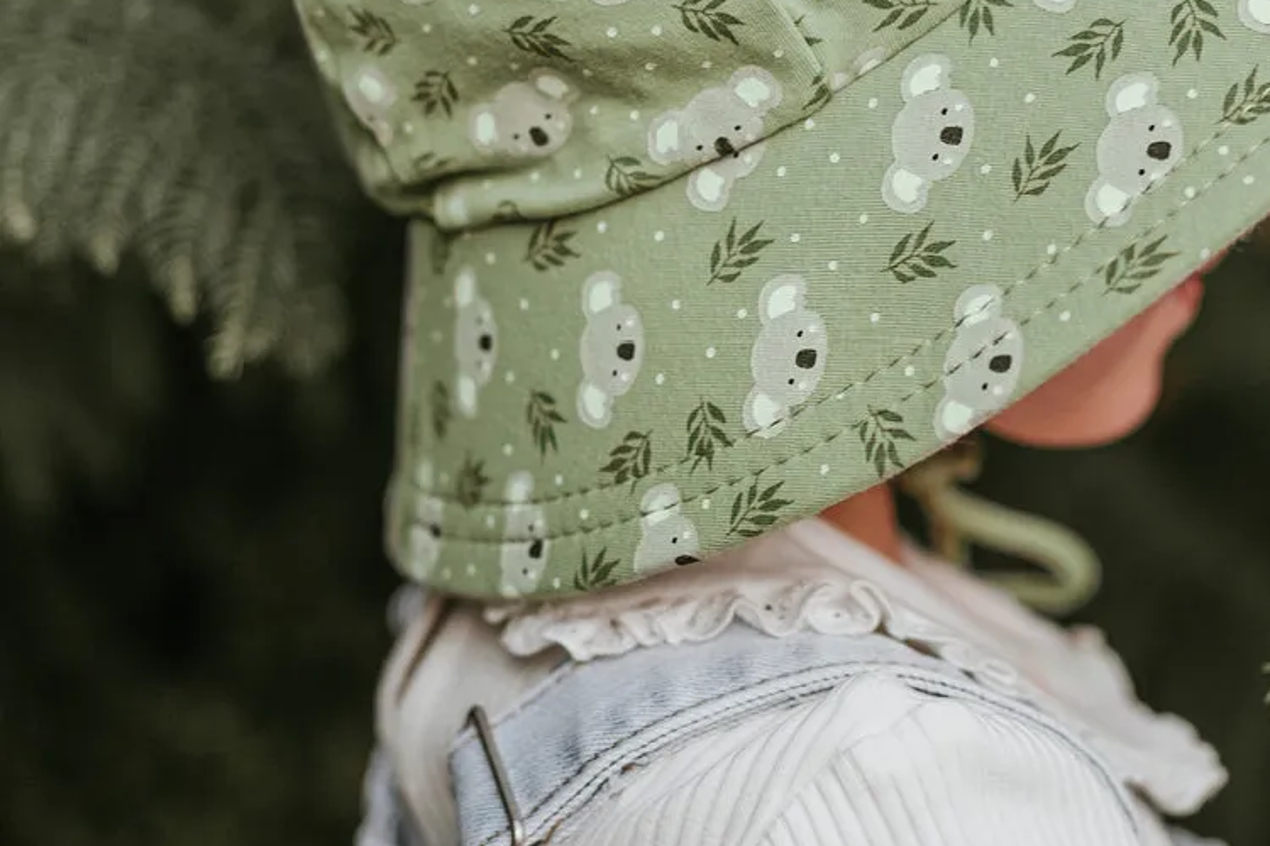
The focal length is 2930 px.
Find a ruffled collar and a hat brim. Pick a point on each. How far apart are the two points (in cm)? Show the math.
Ruffled collar: pixel (905, 613), depth ≈ 56.3 cm
Hat brim: pixel (1037, 181), depth ≈ 53.5 cm
Offset across the image ≈ 8.8 cm
Depth offset = 56.3 − 53.5 = 2.8 cm
Total distance = √(offset across the image² + depth offset²) = √(8.8² + 2.8²) = 9.2 cm
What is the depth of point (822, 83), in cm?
54.1
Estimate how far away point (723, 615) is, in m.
0.554
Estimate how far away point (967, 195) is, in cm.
53.5
